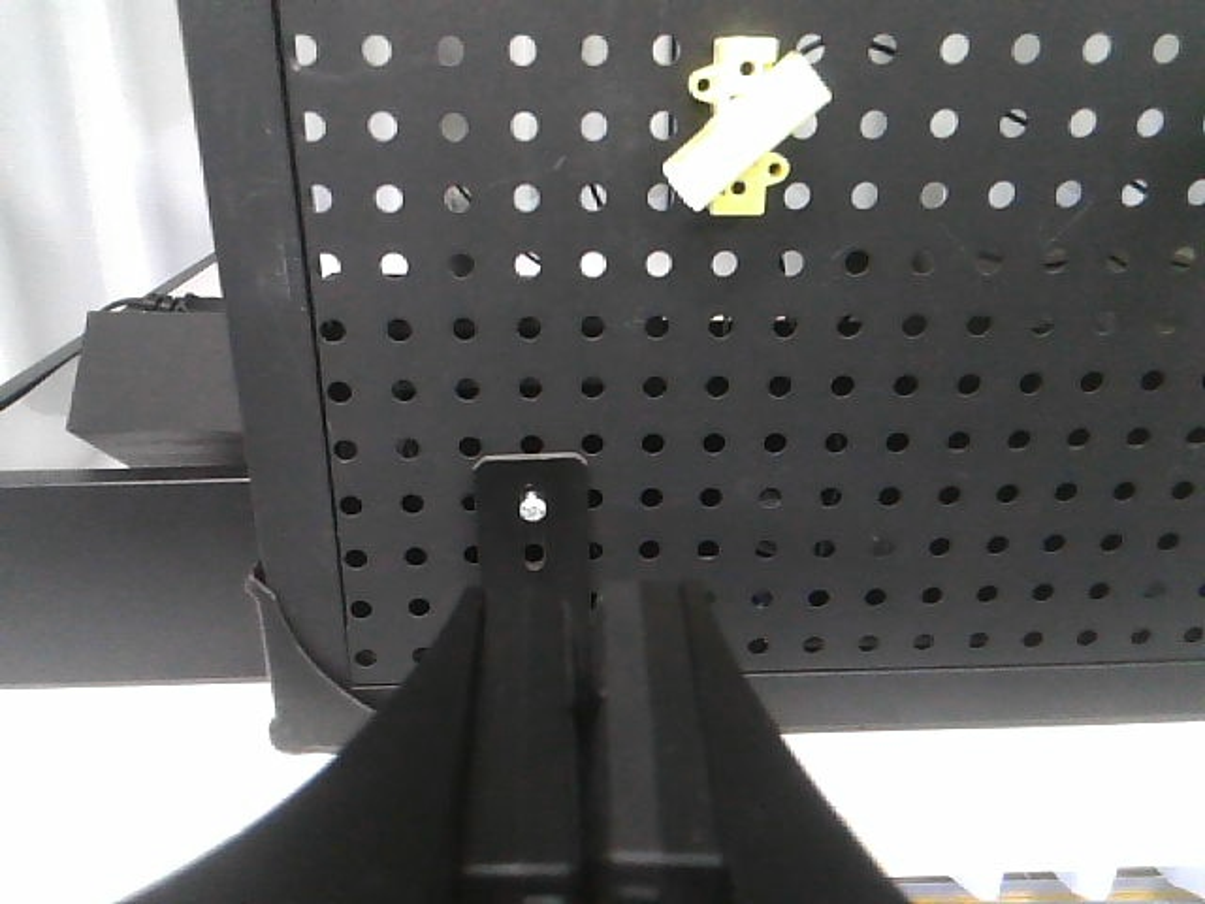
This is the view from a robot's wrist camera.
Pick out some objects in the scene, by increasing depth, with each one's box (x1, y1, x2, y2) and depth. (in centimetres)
1. white rectangular block: [663, 53, 832, 211]; 19.3 cm
2. yellow plastic part: [689, 36, 791, 217]; 19.9 cm
3. black perforated metal panel: [279, 0, 1205, 686]; 23.9 cm

